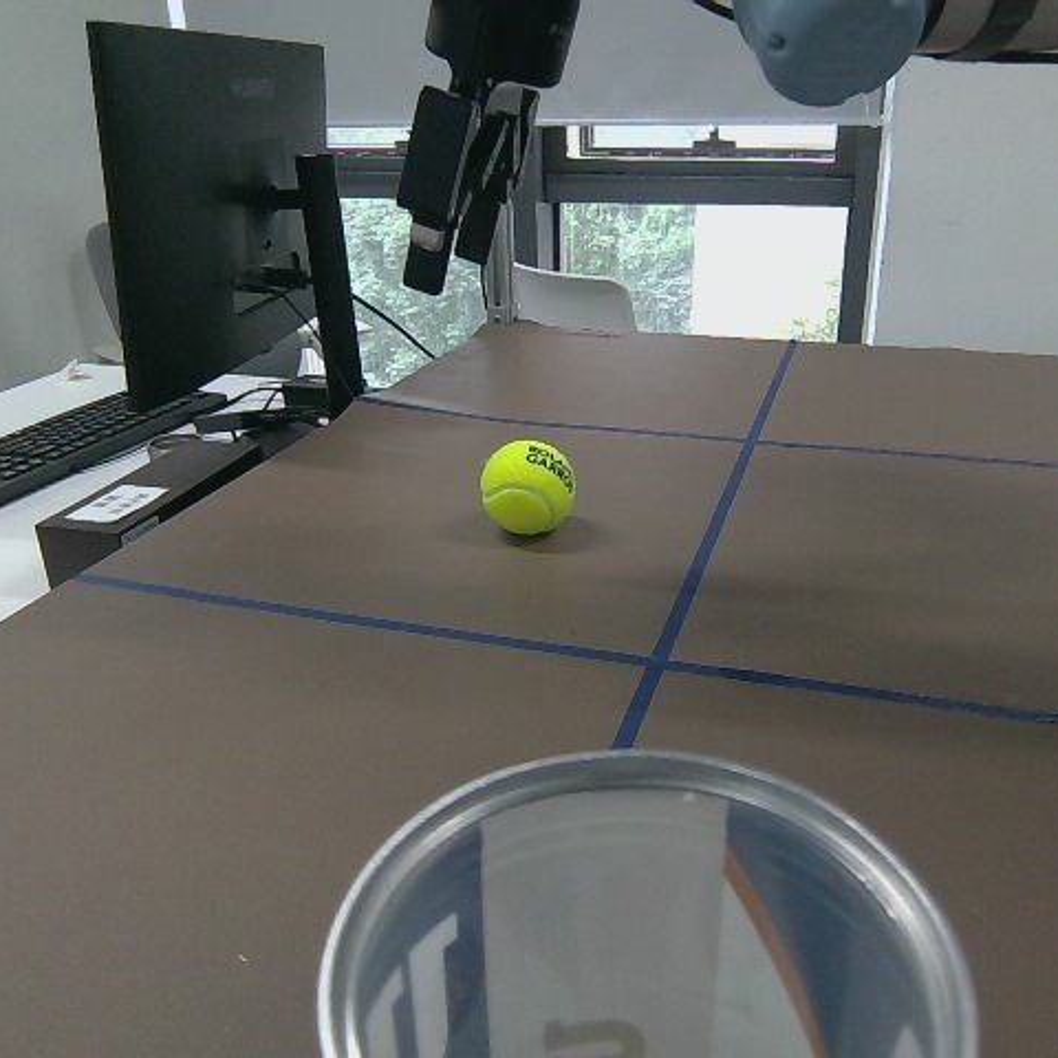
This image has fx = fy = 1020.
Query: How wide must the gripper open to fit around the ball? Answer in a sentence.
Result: It's about 0.066 m across.
